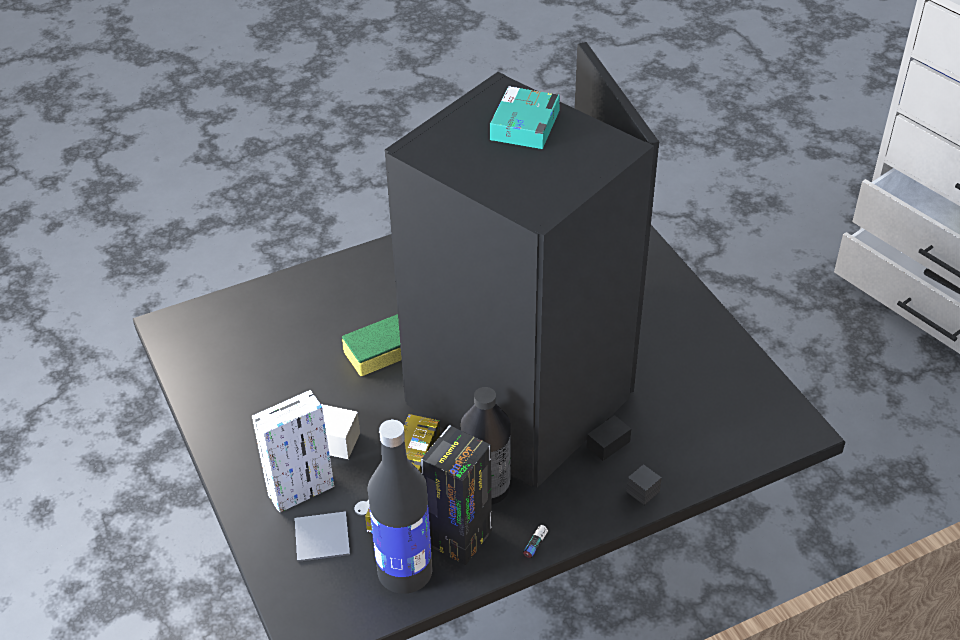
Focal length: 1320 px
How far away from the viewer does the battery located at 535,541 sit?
1.85 meters
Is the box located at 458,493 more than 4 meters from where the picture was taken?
nope
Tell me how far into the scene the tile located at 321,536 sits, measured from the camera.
1.87 meters
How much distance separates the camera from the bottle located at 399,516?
1.68 meters
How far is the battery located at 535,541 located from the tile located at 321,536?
0.30 meters
